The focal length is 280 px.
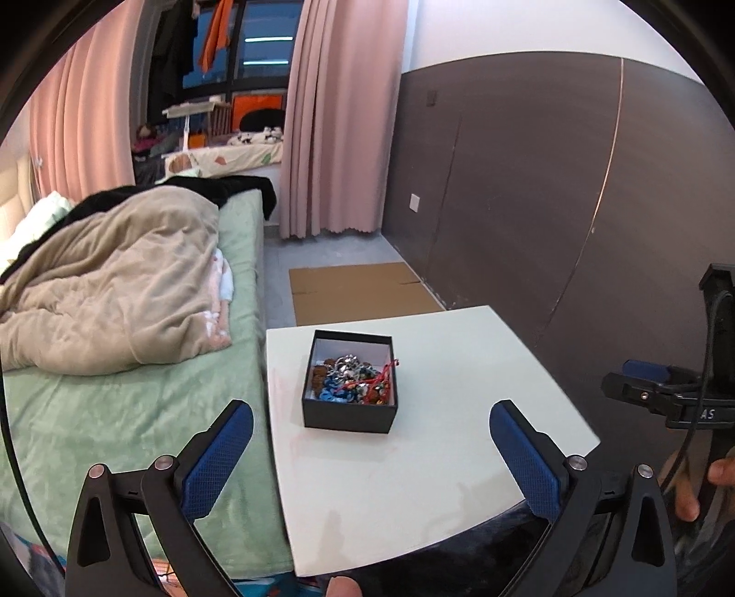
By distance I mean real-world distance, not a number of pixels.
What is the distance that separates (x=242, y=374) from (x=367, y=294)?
3.365ft

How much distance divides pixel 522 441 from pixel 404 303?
127.1cm

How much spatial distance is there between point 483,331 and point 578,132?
0.670m

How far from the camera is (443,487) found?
26.8 cm

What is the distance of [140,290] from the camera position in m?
0.374

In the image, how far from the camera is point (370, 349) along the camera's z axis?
1.278ft

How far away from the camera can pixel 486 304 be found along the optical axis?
1045mm

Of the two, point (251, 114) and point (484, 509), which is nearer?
point (484, 509)

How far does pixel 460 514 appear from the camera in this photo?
24.1 centimetres

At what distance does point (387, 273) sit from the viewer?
1.539m

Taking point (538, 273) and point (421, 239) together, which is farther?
point (421, 239)

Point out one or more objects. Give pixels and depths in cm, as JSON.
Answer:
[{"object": "dark panelled wall", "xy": [551, 207], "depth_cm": 67.9}, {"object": "small black box", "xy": [350, 408], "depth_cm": 29.1}, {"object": "bed", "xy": [137, 413], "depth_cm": 27.3}, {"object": "white table", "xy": [427, 464], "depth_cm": 29.3}]

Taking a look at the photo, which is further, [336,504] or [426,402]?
[426,402]

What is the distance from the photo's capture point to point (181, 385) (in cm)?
33.3

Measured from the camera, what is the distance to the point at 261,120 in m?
1.405

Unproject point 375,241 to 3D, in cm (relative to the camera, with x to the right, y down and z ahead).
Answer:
(3.9, -53.2, 189.3)

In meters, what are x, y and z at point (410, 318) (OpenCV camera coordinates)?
(0.075, -0.001, 0.512)

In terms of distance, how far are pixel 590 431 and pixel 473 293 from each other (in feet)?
2.803
